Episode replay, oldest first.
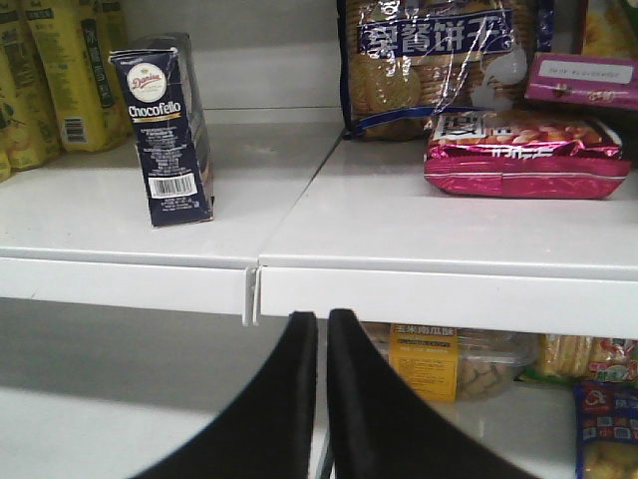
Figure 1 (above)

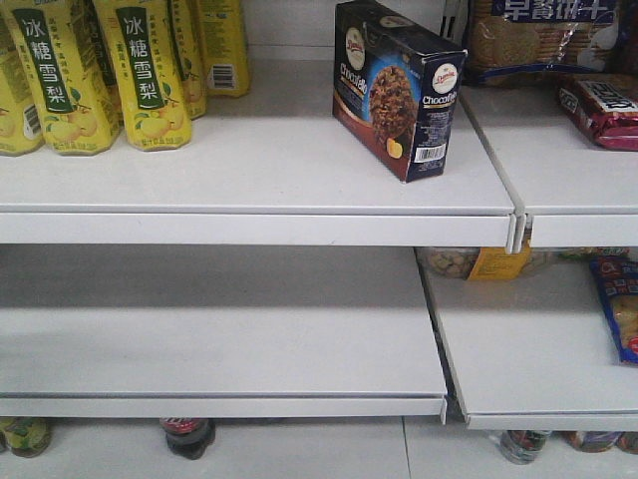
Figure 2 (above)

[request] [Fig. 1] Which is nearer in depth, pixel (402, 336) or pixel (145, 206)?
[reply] pixel (145, 206)
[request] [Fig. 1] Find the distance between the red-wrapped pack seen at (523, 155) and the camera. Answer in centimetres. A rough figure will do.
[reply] about 31 cm
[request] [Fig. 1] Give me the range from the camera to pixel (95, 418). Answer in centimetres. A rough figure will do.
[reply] about 61 cm
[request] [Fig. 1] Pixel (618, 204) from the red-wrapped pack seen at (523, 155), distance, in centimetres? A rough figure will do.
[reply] about 7 cm
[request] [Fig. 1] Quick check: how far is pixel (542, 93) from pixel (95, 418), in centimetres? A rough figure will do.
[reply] about 60 cm
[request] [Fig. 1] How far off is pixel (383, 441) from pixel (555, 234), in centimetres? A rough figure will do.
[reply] about 25 cm
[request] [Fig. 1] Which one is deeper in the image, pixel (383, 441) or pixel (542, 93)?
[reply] pixel (542, 93)
